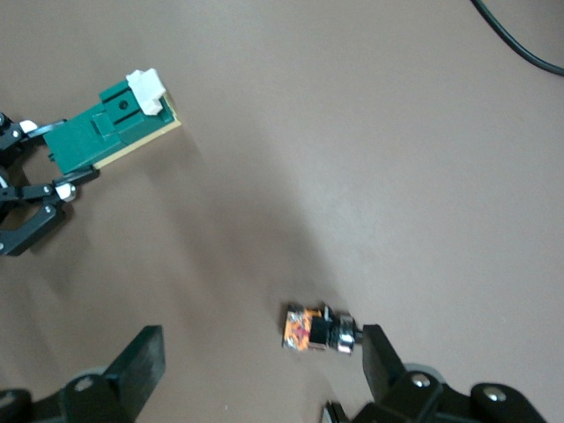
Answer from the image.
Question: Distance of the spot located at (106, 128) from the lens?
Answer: ~31.8 centimetres

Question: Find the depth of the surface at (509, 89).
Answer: ~33.2 centimetres

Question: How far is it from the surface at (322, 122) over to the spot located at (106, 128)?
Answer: ~20.7 centimetres

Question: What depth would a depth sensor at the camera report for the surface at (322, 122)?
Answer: ~33.9 centimetres

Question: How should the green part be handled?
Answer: Grip it gently by its sides so the white piece on its end isn't knocked or crushed.

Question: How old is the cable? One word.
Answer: Unknown

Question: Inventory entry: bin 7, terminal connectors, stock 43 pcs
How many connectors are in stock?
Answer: 43 pcs

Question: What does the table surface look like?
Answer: It is a mostly plain, smooth greyish-beige surface with soft shadows across it.

